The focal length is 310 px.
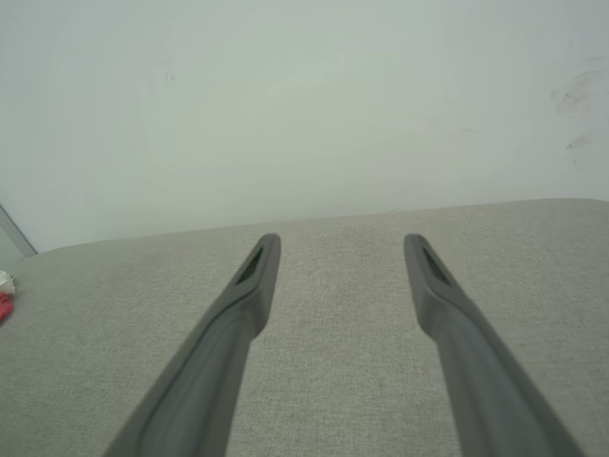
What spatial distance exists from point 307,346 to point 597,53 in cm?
64.7

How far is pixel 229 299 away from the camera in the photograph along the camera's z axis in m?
0.08

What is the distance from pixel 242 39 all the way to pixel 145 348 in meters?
0.52

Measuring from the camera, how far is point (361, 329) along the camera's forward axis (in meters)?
0.28

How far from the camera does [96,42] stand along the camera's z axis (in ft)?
2.03

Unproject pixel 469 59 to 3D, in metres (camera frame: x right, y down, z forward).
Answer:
(0.282, -0.290, 0.494)

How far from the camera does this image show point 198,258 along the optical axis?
0.47 meters

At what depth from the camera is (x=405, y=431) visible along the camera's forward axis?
20.6cm

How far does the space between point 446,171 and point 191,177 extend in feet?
1.83

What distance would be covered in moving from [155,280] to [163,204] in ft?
1.28

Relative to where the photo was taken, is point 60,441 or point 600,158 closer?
point 60,441

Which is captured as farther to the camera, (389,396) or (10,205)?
(10,205)

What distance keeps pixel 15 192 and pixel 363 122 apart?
93.1cm

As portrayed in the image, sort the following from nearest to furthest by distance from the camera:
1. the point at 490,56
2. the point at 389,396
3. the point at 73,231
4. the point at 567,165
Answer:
the point at 389,396 → the point at 490,56 → the point at 567,165 → the point at 73,231

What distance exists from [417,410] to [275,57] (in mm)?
580

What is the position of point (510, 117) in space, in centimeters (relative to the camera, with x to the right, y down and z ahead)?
(37.7, -20.4, 52.2)

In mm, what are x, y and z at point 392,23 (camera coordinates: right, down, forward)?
(147, -344, 496)

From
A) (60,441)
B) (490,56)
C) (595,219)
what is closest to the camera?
(60,441)

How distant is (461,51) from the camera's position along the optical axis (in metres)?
0.49

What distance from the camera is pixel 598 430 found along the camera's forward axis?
175 millimetres

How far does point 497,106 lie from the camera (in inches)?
20.41

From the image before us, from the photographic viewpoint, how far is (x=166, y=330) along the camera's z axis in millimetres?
345

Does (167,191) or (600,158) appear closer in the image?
(600,158)
